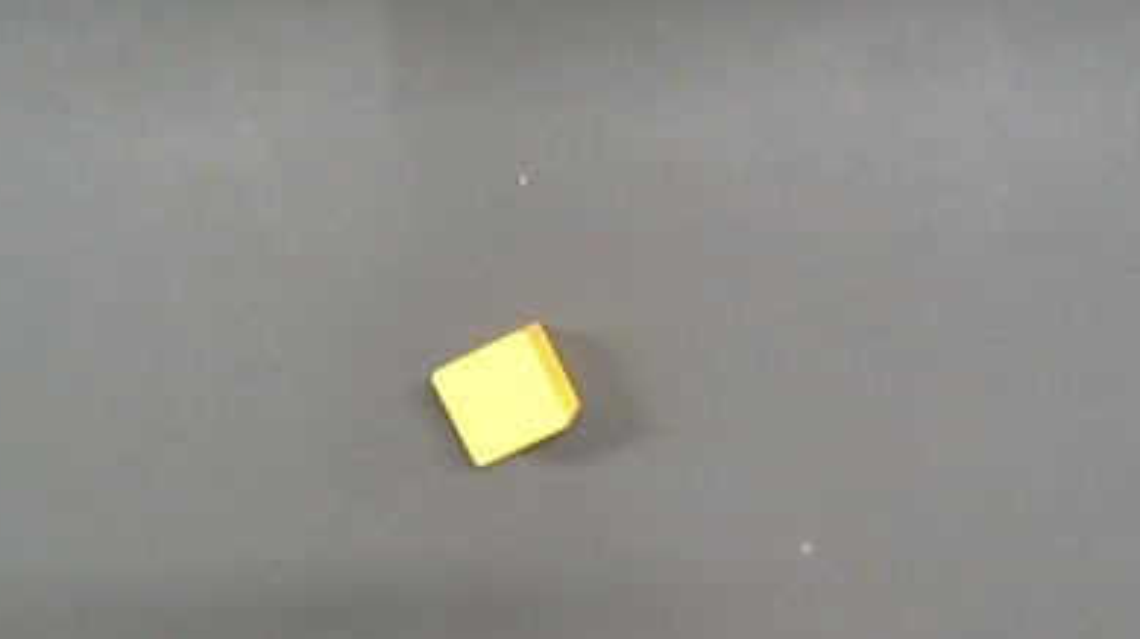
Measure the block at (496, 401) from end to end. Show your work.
Real size ≈ 5.5 cm
Edge pixels: (456, 421), (561, 369)
Size in pixels = √((561 − 456)² + (421 − 369)²) = 117 px
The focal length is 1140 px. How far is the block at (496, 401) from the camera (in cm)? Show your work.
Depth = focal length × real size ÷ size in pixels = 1140 × 5.5 ÷ 117 = 53.6 cm
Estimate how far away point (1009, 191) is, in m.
0.56
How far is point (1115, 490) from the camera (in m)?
0.58
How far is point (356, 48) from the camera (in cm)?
55.2
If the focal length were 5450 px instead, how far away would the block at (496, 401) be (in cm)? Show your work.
Depth = focal length × real size ÷ size in pixels = 5450 × 5.5 ÷ 117 = 256.2 cm
